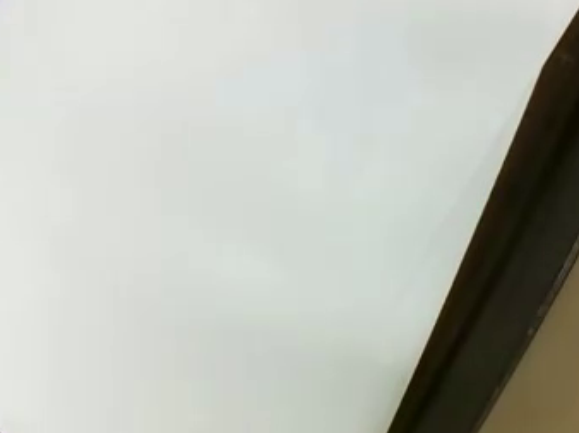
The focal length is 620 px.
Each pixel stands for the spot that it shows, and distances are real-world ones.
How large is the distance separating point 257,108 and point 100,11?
3.17 inches

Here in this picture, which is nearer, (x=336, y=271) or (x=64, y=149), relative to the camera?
(x=336, y=271)

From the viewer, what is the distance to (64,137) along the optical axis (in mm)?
250

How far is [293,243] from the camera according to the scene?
0.234 meters

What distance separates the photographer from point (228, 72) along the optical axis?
230 mm

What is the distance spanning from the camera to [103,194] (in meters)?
0.250

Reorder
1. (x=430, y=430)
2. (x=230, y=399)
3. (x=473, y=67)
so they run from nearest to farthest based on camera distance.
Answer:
(x=473, y=67) → (x=430, y=430) → (x=230, y=399)

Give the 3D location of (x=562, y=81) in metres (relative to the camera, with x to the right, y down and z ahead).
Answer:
(0.094, -0.050, 0.201)

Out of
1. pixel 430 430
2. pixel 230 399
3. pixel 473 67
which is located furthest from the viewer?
pixel 230 399

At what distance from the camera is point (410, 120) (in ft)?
0.710

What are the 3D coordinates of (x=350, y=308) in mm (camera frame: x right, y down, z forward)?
(23, 35, 232)

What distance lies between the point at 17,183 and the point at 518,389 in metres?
0.228

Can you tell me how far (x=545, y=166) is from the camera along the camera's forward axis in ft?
0.674

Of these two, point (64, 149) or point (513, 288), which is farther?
point (64, 149)

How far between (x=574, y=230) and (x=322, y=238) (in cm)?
9.2

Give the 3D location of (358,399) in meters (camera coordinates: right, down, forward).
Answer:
(0.027, 0.072, 0.236)

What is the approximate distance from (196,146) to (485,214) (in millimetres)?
111

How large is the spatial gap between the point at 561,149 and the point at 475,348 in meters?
0.080

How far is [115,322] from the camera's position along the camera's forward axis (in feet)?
0.847

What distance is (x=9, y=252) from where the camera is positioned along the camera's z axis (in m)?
0.266

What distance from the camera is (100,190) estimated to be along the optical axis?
250 millimetres

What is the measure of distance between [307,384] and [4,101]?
7.11 inches

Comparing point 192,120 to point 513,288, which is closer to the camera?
point 513,288
